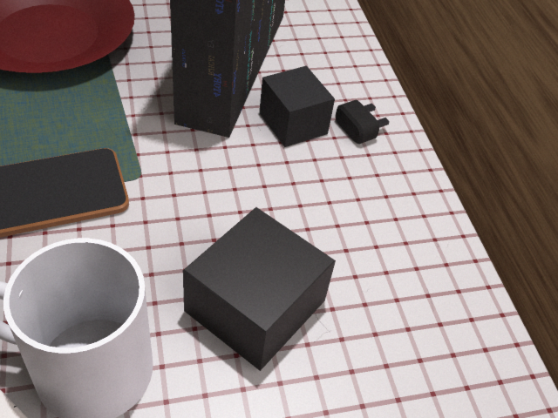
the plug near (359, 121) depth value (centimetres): 59.6
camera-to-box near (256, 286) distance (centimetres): 43.4
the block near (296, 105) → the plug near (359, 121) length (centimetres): 6.4
